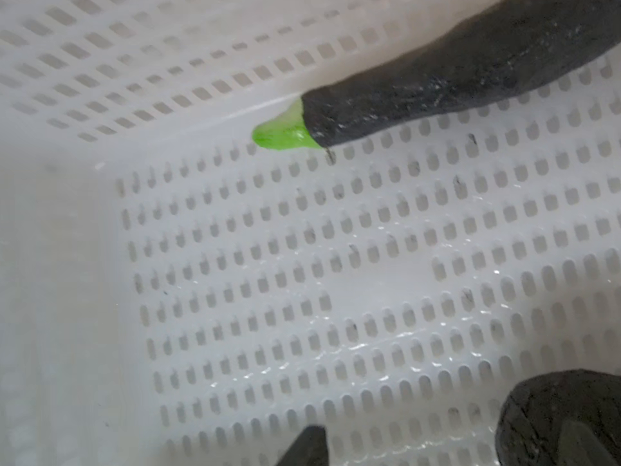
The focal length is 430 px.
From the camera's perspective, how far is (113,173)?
0.879ft

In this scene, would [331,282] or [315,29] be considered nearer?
[315,29]

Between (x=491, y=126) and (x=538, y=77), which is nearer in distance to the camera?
(x=538, y=77)

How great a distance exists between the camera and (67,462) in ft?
0.787

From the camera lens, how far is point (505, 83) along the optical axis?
0.157 metres

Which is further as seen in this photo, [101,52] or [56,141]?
[56,141]

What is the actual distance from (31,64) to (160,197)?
7.4cm

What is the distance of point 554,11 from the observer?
5.52 inches

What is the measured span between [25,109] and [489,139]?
0.673 feet

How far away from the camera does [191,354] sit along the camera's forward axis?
0.252m

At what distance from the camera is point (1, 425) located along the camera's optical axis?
0.228m

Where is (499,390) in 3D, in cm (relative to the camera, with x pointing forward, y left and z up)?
(18.5, -8.5, -6.8)

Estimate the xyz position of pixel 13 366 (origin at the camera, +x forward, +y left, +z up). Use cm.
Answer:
(23.4, 11.8, -5.1)

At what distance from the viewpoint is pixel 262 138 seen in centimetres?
19.4

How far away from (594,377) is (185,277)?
19.9cm

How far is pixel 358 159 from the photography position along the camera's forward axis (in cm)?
21.0

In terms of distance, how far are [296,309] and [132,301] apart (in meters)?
0.091
